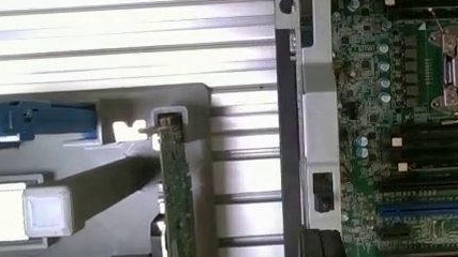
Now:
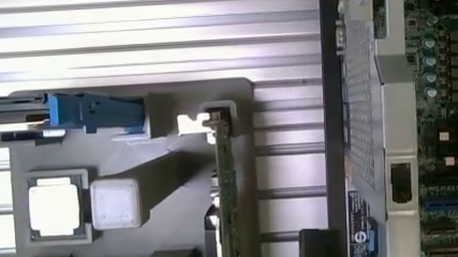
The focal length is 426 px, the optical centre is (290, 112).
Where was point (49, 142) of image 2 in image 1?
[5, 148]
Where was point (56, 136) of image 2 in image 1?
[12, 141]
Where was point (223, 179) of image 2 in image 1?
[171, 185]
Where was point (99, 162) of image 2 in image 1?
[56, 166]
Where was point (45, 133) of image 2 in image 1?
[1, 138]
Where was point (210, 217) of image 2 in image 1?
[158, 223]
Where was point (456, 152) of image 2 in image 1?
[410, 158]
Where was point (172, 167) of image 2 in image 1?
[124, 172]
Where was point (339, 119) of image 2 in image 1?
[294, 124]
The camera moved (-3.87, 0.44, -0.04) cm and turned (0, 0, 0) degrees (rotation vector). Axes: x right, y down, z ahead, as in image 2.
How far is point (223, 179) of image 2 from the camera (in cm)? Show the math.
In image 1: (171, 185)
Lens distortion: small
Corrected for the turn = (171, 185) rotated by (0, 0, 0) degrees = (171, 185)
Disparity in x = 171 - 223 = -52 px
Pixels from centre = 171 - 290 = -119 px
Depth = (focal length * move right - pixels from centre * move ahead) / disparity = (426 * (-3.87) - (-119) * (-0.04)) / (-52) = (-1648.62 - 4.76) / (-52) = -1653.38 / (-52) = 31.8 cm
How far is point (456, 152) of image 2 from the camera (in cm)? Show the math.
In image 1: (410, 158)
Lens distortion: small
Corrected for the turn = (410, 158) rotated by (0, 0, 0) degrees = (410, 158)
Disparity in x = 410 - 456 = -46 px
Pixels from centre = 410 - 290 = 120 px
Depth = (focal length * move right - pixels from centre * move ahead) / disparity = (426 * (-3.87) - 120 * (-0.04)) / (-46) = (-1648.62 - (-4.8)) / (-46) = -1643.82 / (-46) = 35.7 cm
